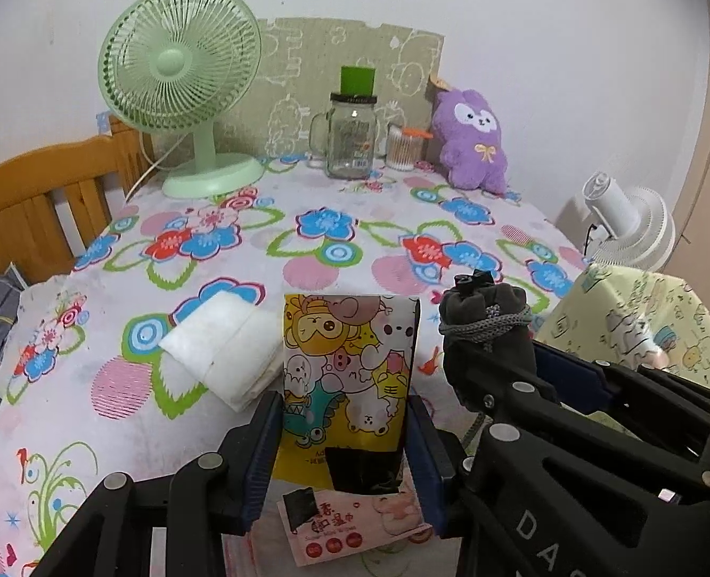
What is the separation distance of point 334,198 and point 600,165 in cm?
80.8

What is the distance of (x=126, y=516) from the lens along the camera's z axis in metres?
0.046

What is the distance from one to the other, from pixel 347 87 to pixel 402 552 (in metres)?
0.540

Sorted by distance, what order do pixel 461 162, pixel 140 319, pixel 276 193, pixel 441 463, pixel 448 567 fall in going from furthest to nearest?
1. pixel 461 162
2. pixel 276 193
3. pixel 140 319
4. pixel 448 567
5. pixel 441 463

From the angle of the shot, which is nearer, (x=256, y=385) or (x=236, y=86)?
(x=256, y=385)

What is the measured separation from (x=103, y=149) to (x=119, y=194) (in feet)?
0.392

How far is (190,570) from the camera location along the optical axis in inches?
1.39

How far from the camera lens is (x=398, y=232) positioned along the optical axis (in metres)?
0.391

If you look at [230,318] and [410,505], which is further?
[230,318]

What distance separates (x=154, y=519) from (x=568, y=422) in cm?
10.2

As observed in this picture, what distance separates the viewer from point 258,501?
0.233 feet

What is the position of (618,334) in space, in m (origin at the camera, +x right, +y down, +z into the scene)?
(0.169, 0.025, 0.158)

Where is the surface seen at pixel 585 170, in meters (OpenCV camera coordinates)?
(0.644, -0.342, 0.708)

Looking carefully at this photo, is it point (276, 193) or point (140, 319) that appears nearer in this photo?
point (140, 319)

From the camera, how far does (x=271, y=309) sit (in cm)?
26.9

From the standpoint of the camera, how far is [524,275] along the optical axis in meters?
0.351

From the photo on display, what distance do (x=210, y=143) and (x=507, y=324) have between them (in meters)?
0.509

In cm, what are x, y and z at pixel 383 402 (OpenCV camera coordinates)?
(1.0, 3.9, 10.7)

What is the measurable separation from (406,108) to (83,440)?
0.698 m

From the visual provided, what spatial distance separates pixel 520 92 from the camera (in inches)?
22.43

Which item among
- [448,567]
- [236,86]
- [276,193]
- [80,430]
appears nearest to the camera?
[448,567]

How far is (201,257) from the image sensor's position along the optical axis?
1.060 feet

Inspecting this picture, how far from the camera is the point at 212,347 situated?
0.205 metres
